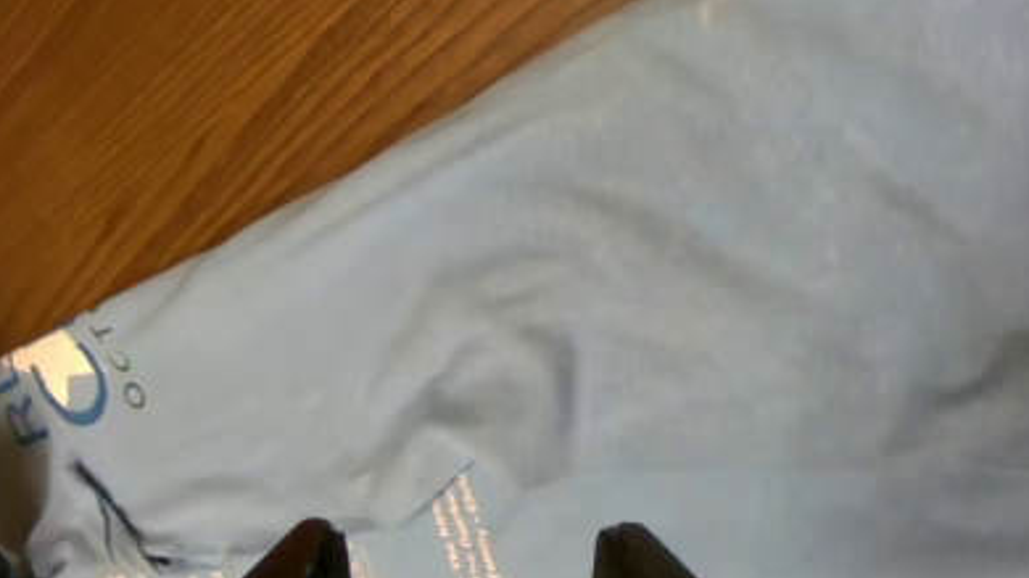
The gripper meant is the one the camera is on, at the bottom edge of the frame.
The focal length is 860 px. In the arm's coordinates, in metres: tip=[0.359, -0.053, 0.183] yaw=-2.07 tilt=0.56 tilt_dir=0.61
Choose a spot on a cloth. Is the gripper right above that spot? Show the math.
Cloth: pixel (795, 294)
Spot straight below the gripper: (783, 265)
Gap right in the image ≈ 0.004 m
Gap up in the image ≈ -0.008 m
Image right, in the arm's axes = (cos(yaw), sin(yaw)) = (cos(-2.07), sin(-2.07)) = (-0.479, -0.878)
Image up, in the arm's axes = (-sin(yaw), cos(yaw)) = (0.878, -0.479)
Move = gap right × image right + gap up × image up = 0.004 × (-0.479, -0.878) + (-0.008) × (0.878, -0.479) = (-0.009, 0.000) m
New position = tip + move = (0.359, -0.053) + (-0.009, 0.000) = (0.350, -0.053) m
Distance to move = √((-0.009)² + 0.000²) = 0.009 m
Lined up (within 0.02 m)? 0.009 < 0.02, so yes
